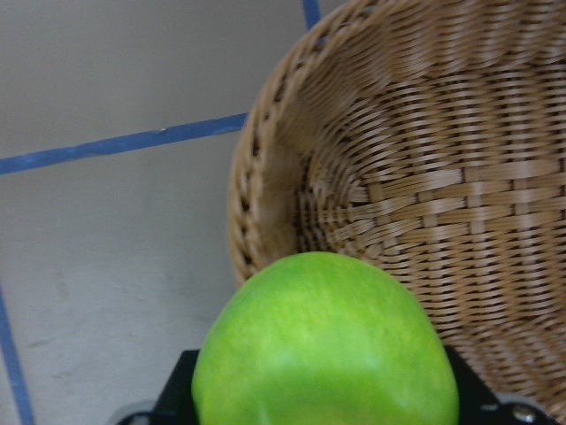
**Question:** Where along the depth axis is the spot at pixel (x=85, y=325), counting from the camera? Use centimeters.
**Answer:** about 27.3 cm

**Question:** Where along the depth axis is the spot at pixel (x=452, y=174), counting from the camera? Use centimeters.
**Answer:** about 26.7 cm

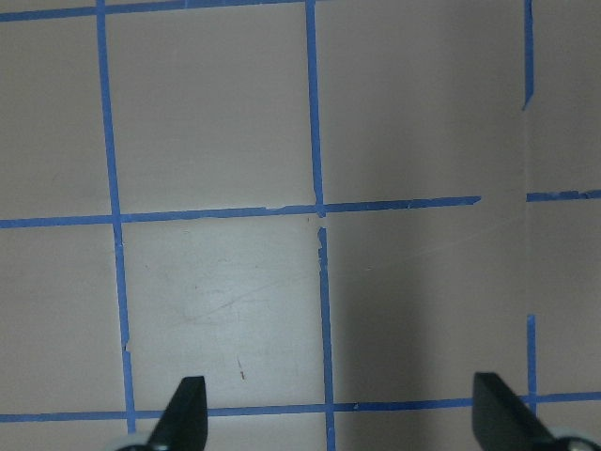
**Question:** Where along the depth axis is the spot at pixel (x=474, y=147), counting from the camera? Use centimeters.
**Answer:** about 49.5 cm

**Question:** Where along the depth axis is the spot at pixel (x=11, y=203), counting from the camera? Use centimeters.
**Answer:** about 51.2 cm

